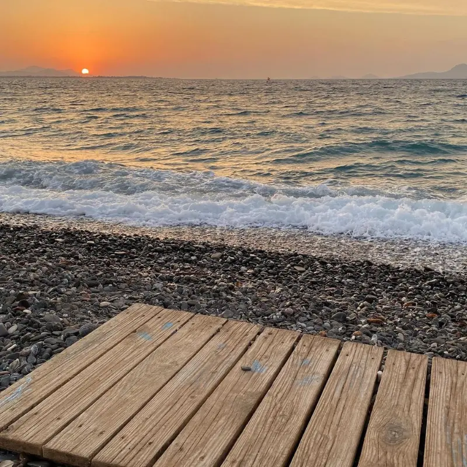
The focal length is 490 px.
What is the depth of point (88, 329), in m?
4.758
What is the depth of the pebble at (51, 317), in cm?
499.2
